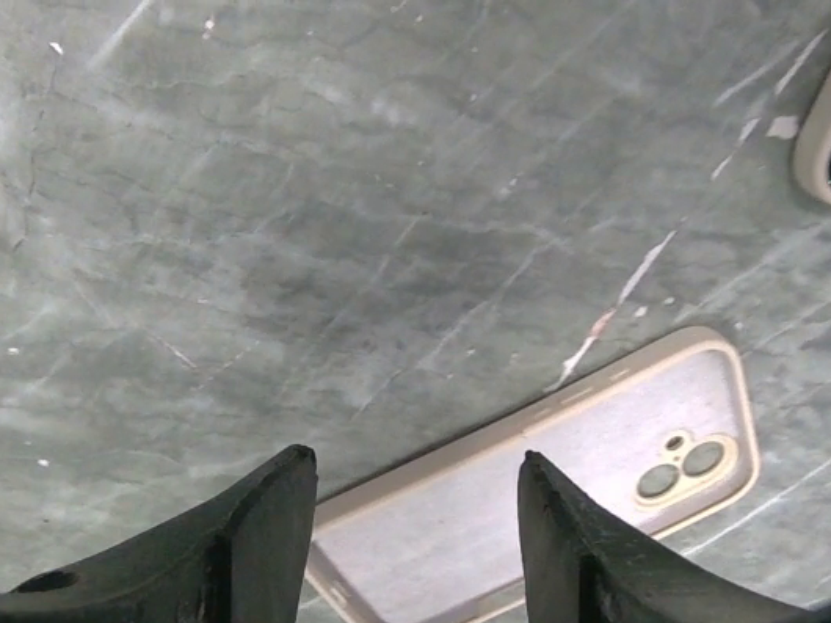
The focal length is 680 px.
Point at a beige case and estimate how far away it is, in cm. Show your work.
Position in the image: (414, 571)
Endpoints: (328, 598), (746, 397)
Size in the image = sqrt((746 - 328)^2 + (598 - 397)^2) = 464 px
True size: about 15.9 cm
Depth = focal length * true size / size in the image = 680 * 15.9 / 464 = 23.3 cm
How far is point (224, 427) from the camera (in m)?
0.191
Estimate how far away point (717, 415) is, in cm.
23.1
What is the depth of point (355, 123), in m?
0.153
